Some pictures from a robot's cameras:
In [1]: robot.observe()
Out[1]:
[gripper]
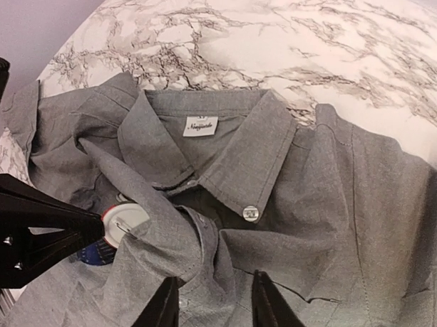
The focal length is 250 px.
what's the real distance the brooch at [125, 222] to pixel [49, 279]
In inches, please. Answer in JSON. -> {"result_in": 7.5}
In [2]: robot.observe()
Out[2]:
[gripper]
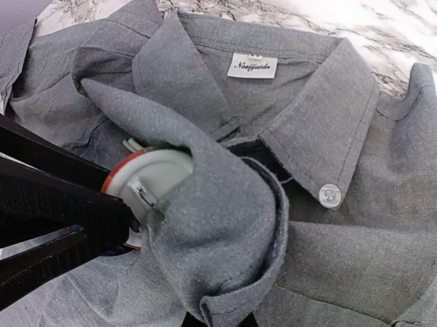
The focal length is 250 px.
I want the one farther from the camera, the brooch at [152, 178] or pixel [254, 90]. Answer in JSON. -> {"result": "pixel [254, 90]"}
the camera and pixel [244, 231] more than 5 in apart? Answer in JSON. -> {"result": false}
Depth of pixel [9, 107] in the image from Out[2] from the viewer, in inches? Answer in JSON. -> {"result_in": 8.1}
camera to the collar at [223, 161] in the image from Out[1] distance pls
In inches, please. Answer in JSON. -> {"result_in": 7.4}
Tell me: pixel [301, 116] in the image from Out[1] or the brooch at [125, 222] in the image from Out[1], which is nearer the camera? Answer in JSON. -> {"result": "brooch at [125, 222] in the image from Out[1]"}
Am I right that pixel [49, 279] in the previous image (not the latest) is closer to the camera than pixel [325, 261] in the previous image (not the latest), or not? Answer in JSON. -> {"result": false}
